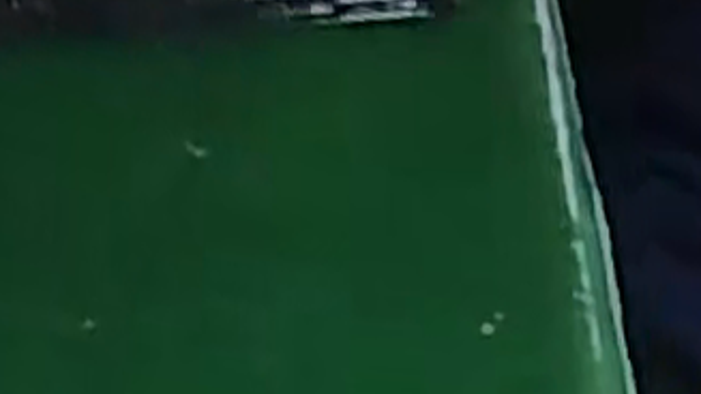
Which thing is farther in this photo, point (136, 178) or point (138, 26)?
point (138, 26)

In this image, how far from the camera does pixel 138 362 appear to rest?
46.9 cm

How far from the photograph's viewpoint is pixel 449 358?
0.470 meters

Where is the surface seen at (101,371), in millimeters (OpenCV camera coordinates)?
(-73, 51, 465)

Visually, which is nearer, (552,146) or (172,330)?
(172,330)

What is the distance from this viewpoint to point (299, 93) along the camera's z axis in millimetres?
609

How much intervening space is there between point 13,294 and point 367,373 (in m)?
0.116

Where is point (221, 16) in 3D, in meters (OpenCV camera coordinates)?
(-0.053, -0.075, 0.658)

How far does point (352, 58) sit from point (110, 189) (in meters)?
0.138

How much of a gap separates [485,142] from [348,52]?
0.327 feet

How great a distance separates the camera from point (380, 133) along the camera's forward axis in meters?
0.582

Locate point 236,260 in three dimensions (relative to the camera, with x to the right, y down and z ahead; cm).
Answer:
(-3.7, 2.1, 51.4)

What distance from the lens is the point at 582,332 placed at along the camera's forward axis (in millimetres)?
471

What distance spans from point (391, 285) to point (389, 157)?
7.9cm

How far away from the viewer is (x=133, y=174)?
561 millimetres

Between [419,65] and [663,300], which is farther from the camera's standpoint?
[663,300]

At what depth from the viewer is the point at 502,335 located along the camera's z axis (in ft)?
1.552

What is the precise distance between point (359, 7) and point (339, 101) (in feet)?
0.254

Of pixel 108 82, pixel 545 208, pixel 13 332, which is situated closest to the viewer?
pixel 13 332

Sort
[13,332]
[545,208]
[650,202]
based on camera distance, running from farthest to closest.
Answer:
[650,202]
[545,208]
[13,332]

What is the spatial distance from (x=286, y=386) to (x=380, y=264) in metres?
0.069

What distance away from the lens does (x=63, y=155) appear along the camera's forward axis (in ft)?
1.855

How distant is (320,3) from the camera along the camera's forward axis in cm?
67.0
